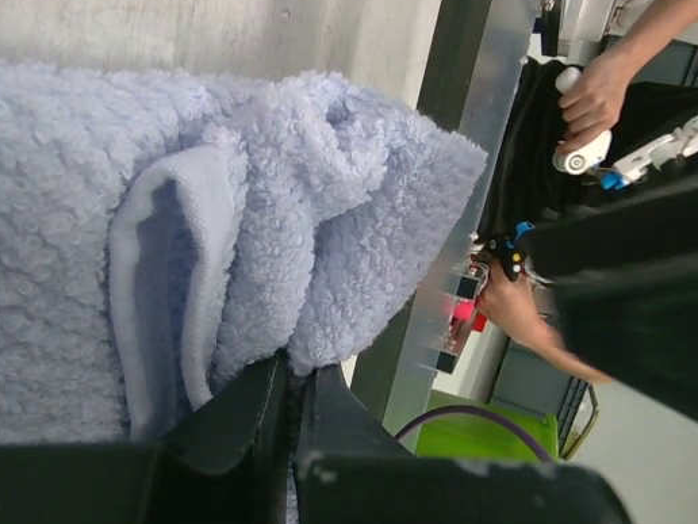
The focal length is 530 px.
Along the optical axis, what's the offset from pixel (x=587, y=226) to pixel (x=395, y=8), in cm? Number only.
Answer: 3.7
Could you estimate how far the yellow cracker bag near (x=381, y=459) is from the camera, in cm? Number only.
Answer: Yellow cracker bag not visible.
